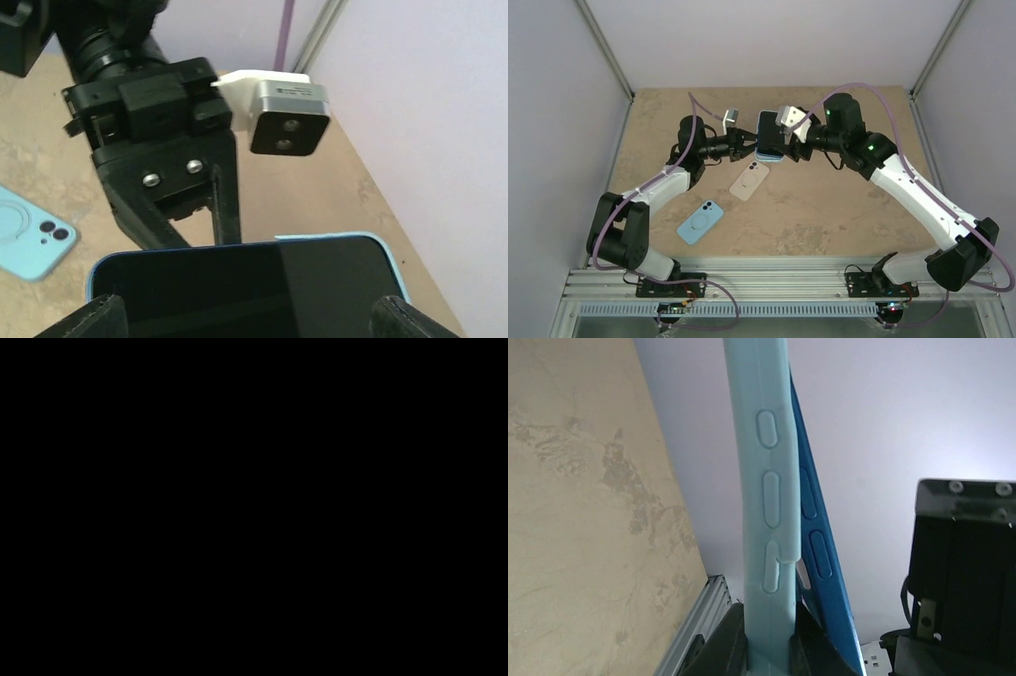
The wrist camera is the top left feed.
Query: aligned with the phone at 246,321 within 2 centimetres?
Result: No
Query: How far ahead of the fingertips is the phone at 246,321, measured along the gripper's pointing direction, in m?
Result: Approximately 0.03 metres
